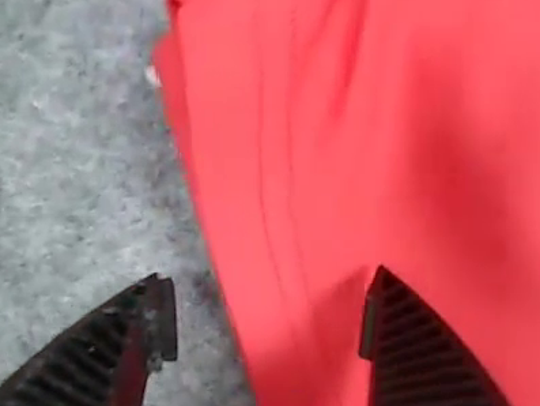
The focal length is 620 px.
> Distance of the surface at (40, 273) from the lens in millimeters? Roughly is fine.
124 mm
> Estimate the distance from the camera to the surface at (97, 120). Answer in millimeters. Roughly is fine.
112 mm
> please estimate depth for the surface at (386, 134)
Answer in millimeters. Roughly is fine.
122 mm
> Length of the straight line joining the surface at (386, 134) and the surface at (10, 6) in millimeters? Roughly is fine.
72 mm
> In terms of distance from the camera, by what margin does the surface at (418, 185) exceed the surface at (10, 6) in millimeters? Roughly is fine.
26 mm
> Depth reading at the surface at (244, 214) in millimeters? Roughly is fine.
120 mm
> Depth estimate for the surface at (475, 85), please. Answer in millimeters. Roughly is fine.
118 mm
